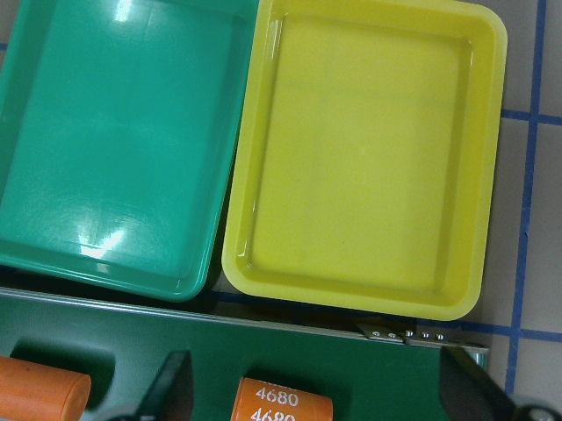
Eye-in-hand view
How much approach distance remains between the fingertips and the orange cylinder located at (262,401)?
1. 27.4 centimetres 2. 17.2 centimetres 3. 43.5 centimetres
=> 2
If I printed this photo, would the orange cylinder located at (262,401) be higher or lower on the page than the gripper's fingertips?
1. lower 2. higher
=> 1
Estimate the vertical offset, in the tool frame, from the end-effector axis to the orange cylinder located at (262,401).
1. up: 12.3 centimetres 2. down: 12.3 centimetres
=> 2
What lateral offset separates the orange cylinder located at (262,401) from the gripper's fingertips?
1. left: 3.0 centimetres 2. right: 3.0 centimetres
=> 1
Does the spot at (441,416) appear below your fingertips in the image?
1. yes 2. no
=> 1
